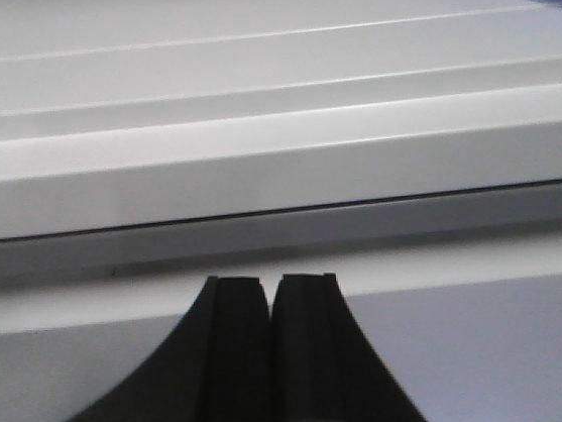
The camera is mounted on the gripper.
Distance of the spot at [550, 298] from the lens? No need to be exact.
About 21 cm
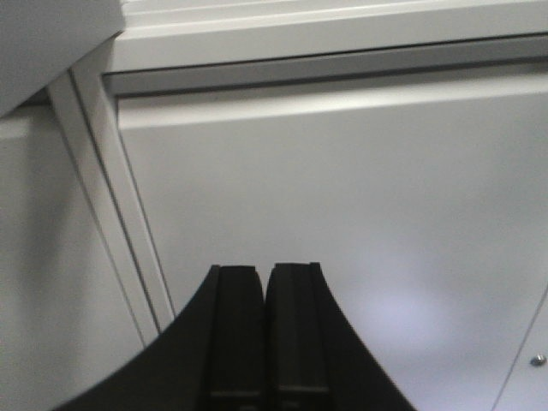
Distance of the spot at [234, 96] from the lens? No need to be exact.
About 34 cm
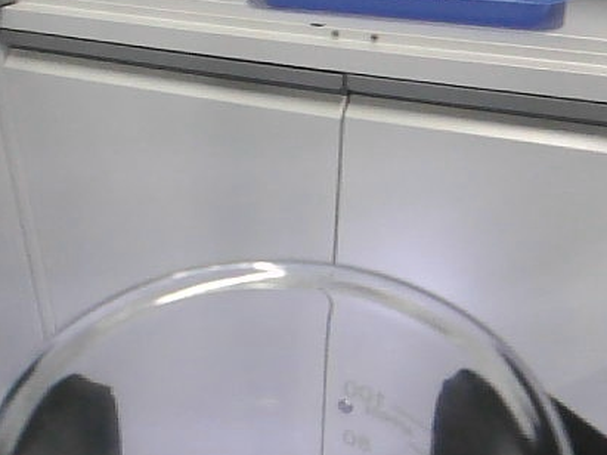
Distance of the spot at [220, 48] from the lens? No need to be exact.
About 75 cm
